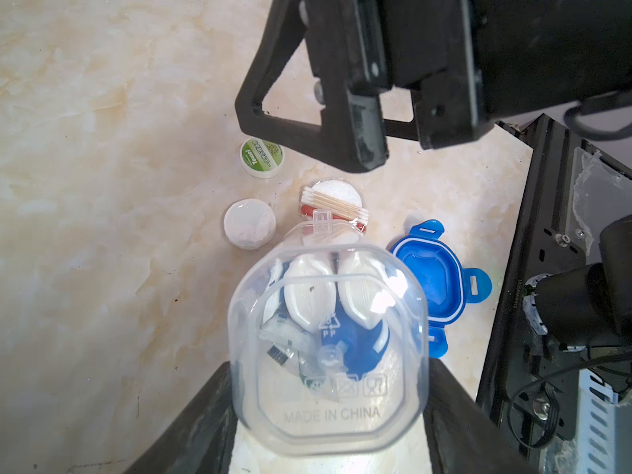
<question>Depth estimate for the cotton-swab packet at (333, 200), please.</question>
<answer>about 272 mm</answer>
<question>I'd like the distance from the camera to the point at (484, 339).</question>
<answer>about 259 mm</answer>
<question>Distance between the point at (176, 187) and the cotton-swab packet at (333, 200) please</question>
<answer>about 151 mm</answer>
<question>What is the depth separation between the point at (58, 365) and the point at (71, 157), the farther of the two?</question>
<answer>about 54 mm</answer>
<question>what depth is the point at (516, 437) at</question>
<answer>about 226 mm</answer>
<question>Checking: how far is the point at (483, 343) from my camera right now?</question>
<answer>about 258 mm</answer>
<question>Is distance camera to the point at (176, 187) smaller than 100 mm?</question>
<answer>no</answer>
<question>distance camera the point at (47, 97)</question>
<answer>about 261 mm</answer>
